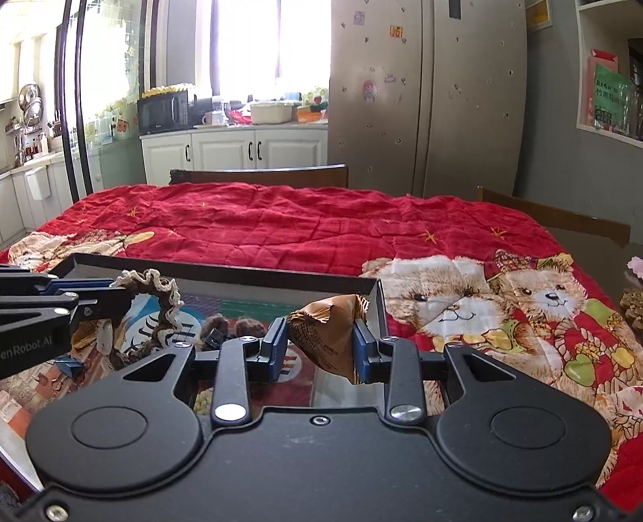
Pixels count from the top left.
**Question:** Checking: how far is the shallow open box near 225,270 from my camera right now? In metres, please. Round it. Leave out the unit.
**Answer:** 0.24

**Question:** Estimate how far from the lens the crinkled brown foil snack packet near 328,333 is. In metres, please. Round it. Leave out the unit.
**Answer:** 0.13

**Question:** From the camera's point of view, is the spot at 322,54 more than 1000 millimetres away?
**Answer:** Yes

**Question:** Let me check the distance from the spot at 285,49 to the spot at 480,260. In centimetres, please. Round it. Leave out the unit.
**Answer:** 211

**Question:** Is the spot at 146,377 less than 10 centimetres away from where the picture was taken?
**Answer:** Yes

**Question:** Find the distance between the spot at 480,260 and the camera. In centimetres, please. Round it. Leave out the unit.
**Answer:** 32

